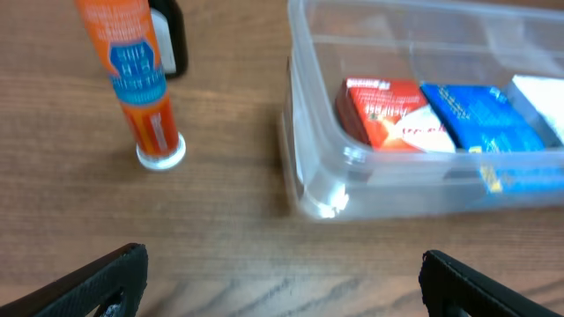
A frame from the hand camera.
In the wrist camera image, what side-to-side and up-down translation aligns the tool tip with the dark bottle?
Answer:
I'd say 8.3 cm to the left and 7.4 cm up.
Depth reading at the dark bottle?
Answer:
20.6 cm.
